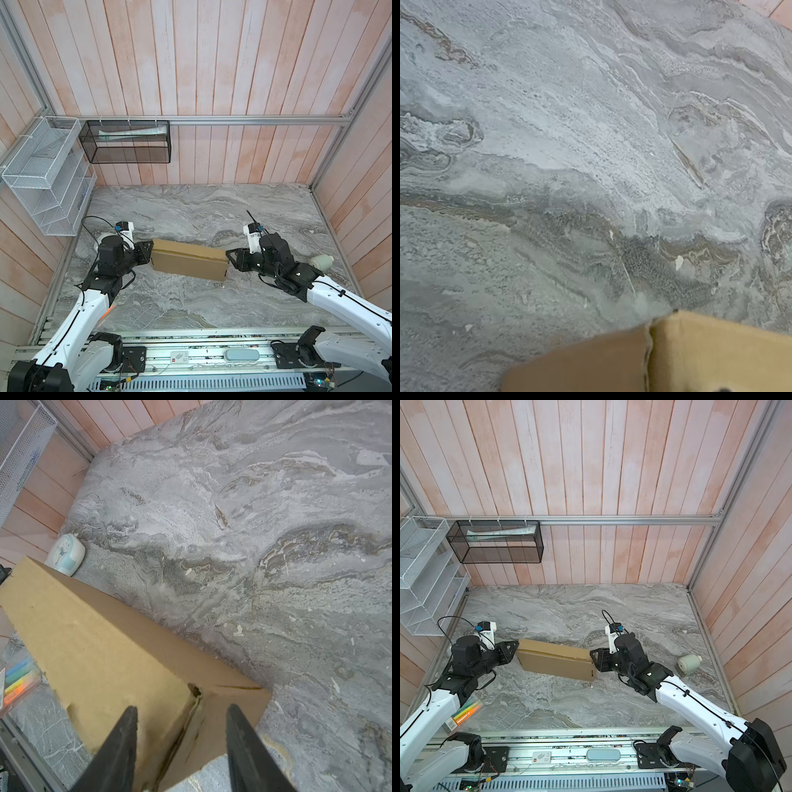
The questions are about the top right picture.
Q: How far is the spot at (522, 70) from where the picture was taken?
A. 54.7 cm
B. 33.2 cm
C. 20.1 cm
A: B.
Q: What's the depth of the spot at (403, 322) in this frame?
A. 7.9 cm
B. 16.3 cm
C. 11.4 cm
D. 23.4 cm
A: D.
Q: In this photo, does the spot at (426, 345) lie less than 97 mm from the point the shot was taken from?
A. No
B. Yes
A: A.
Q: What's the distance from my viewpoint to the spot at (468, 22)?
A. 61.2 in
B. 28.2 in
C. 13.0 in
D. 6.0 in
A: C.
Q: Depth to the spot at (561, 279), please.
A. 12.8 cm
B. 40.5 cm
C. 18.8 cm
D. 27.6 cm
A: D.
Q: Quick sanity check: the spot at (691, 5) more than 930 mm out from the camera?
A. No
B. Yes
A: A.
